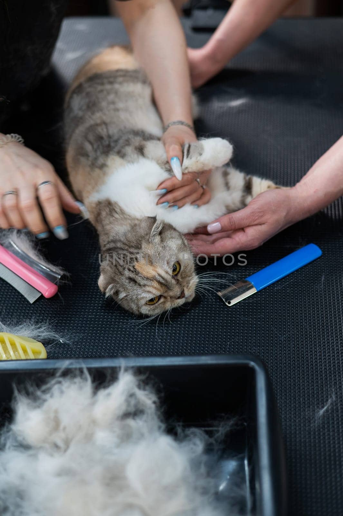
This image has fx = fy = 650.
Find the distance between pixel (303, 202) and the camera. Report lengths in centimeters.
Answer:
Somewhere near 100.4 cm.
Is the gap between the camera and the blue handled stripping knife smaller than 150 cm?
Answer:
yes
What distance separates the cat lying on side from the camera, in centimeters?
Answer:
Looks like 105.7 cm.
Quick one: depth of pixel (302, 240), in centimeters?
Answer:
Roughly 103.6 cm.
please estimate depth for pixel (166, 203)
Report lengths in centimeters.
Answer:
Around 102.0 cm.
